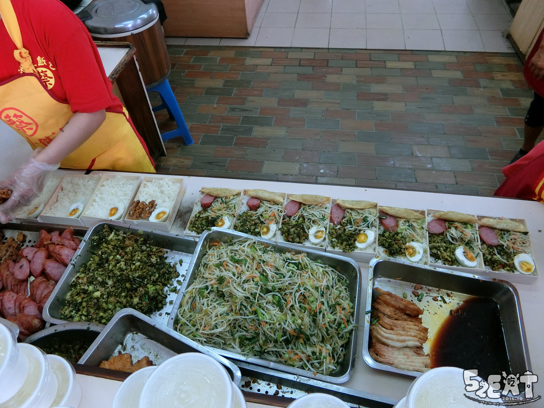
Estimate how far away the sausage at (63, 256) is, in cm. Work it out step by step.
Edge pixels: (48, 245), (72, 257)
Real size ≈ 7.1 cm
Apparent size = sqrt((72 - 48)^2 + (257 - 245)^2) = 27 px
Focal length ≈ 390 px
Depth = focal length * real size / apparent size = 390 * 7.1 / 27 = 102.6 cm
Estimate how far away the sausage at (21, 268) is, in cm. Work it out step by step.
Edge pixels: (22, 257), (21, 280)
Real size ≈ 6.0 cm
Apparent size = sqrt((22 - 21)^2 + (280 - 257)^2) = 23 px
Depth = focal length * real size / apparent size = 390 * 6.0 / 23 = 101.7 cm
